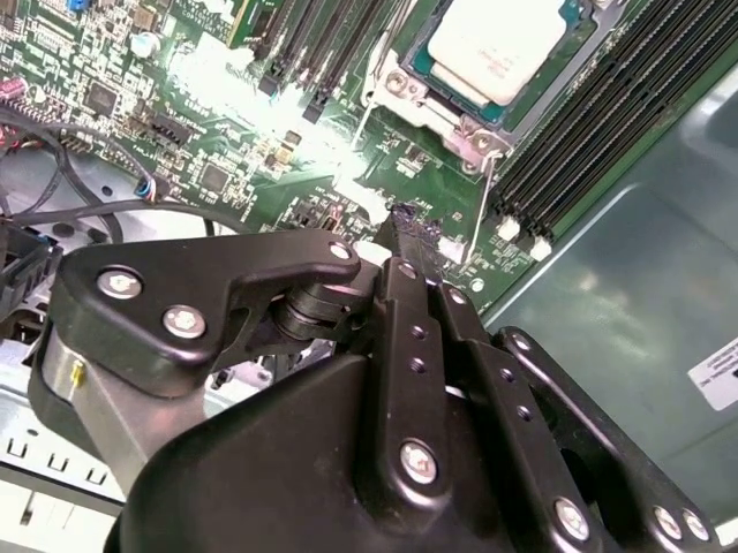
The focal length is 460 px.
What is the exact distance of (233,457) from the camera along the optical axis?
5.8 cm

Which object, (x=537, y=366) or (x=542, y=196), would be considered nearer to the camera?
(x=537, y=366)

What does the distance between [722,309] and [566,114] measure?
101mm

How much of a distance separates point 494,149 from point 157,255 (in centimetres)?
16.5

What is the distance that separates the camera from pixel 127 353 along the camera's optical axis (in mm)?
66

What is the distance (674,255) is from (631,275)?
0.71 inches

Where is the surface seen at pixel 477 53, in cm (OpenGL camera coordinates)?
(4.4, 8.8, -18.1)

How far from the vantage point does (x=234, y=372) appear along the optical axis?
7.34 inches

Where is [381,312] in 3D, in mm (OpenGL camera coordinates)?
(3, -8, -101)

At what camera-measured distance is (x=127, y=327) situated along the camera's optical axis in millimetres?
65

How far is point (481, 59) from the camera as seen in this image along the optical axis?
18.2 centimetres

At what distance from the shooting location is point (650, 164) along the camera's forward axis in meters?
0.20

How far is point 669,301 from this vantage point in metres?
0.17

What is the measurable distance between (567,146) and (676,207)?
52mm

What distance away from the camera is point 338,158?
0.22 m

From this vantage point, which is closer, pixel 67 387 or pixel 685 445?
pixel 67 387

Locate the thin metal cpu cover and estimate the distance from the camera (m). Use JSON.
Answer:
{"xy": [401, 86], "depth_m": 0.189}

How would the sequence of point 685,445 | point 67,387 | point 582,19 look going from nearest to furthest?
point 67,387 → point 685,445 → point 582,19
